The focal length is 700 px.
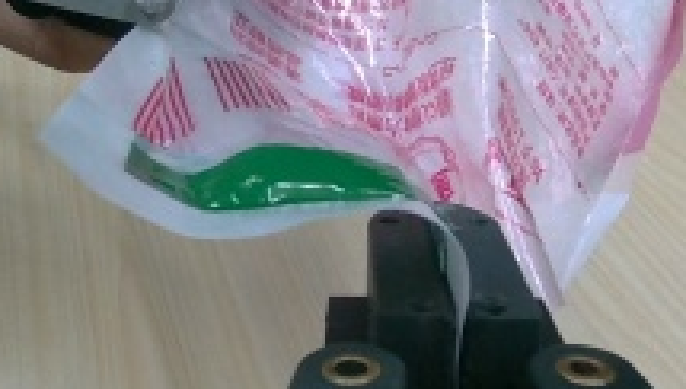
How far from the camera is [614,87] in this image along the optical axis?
0.16 m

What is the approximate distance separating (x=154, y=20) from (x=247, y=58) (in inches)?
1.23

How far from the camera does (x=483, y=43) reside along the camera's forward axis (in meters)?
0.15

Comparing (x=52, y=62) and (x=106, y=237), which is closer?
(x=52, y=62)

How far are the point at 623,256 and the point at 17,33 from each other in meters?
0.27

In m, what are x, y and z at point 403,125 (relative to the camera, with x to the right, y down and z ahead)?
(0.013, -0.015, 0.150)

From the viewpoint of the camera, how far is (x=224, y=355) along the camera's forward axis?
0.910ft

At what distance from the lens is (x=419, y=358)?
0.08 meters

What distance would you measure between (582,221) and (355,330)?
0.09 m

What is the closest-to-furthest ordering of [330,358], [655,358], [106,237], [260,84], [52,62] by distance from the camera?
[330,358] → [260,84] → [52,62] → [655,358] → [106,237]

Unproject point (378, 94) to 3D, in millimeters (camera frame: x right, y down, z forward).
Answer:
(8, -22, 153)

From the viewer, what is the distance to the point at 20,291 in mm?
292

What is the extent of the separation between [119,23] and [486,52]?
0.09 m

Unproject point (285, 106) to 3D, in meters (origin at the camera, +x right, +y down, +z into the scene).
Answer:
(-0.011, -0.017, 0.140)

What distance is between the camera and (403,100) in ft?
0.49

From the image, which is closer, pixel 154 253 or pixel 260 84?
pixel 260 84

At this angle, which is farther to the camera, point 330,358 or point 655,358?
point 655,358

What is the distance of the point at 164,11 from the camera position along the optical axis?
120mm

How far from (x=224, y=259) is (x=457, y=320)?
241 mm

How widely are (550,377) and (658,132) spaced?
14.53 inches

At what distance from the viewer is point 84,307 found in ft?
0.95

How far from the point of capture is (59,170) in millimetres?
342

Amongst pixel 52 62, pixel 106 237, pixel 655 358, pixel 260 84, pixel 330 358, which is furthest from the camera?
pixel 106 237
